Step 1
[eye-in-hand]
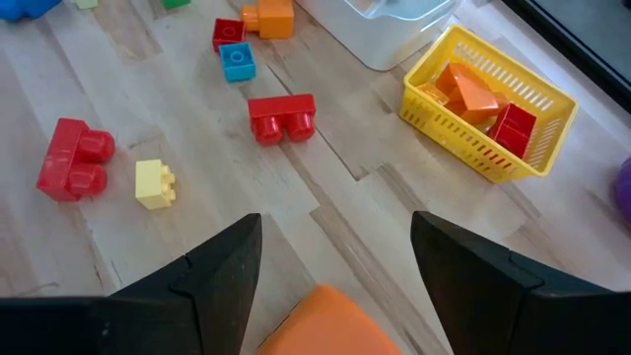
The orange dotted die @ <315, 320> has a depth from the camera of 18.8cm.
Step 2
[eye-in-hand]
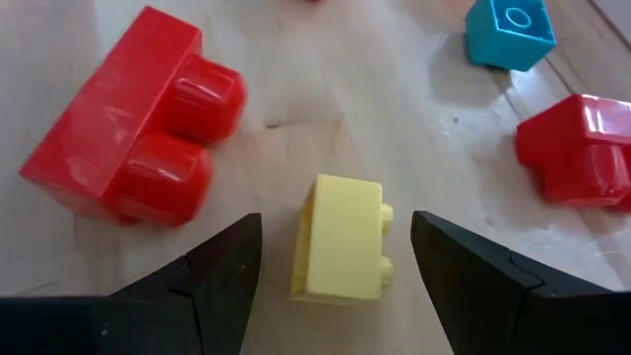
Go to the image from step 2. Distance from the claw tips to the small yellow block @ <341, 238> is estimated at 2.5cm.
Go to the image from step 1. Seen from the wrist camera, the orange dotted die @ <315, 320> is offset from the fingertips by 0.9cm to the left.
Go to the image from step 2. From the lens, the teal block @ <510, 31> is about 15.4cm away.
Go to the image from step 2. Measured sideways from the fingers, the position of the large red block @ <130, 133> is 6.0cm to the left.
